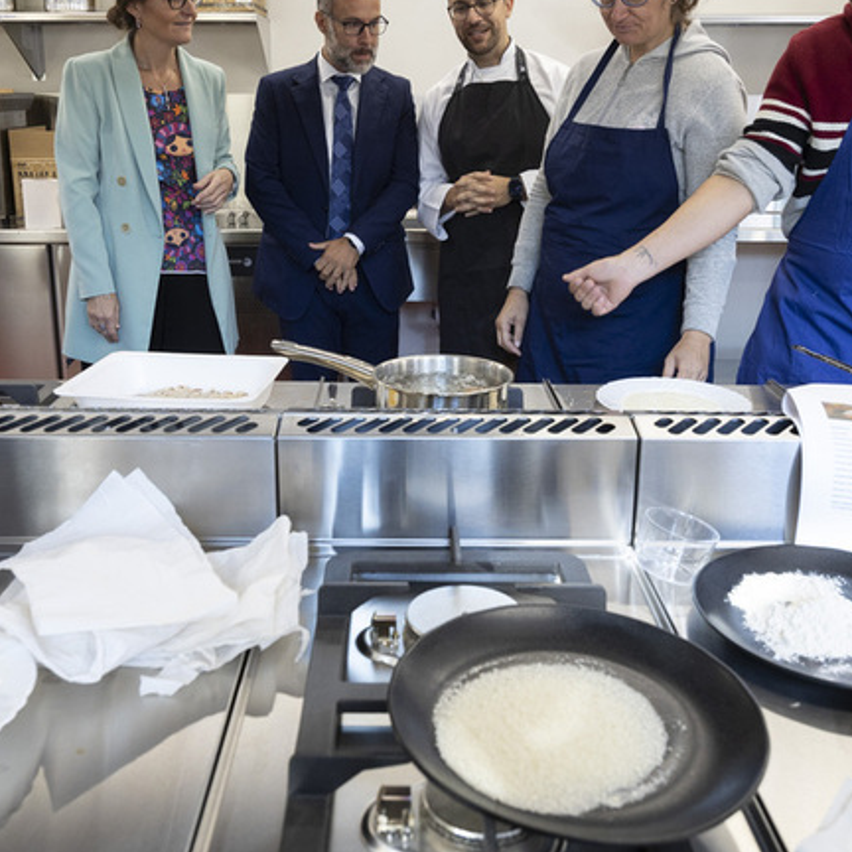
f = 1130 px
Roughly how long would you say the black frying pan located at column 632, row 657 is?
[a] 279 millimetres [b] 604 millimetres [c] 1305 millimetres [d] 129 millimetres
[a] 279 millimetres

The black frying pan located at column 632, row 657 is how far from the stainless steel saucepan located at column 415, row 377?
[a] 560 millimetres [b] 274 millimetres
[a] 560 millimetres

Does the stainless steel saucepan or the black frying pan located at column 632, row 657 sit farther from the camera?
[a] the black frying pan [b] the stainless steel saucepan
[b] the stainless steel saucepan

